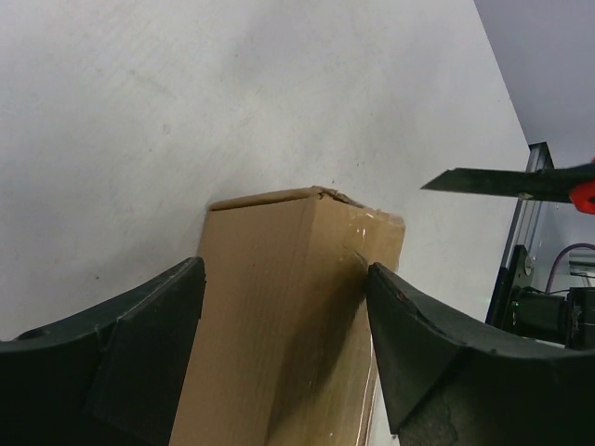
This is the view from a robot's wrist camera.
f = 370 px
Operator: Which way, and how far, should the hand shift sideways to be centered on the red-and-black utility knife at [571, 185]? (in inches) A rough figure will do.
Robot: 4 in right
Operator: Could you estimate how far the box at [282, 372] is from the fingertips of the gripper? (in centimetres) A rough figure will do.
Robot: About 4 cm
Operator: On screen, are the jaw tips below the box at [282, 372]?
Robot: No
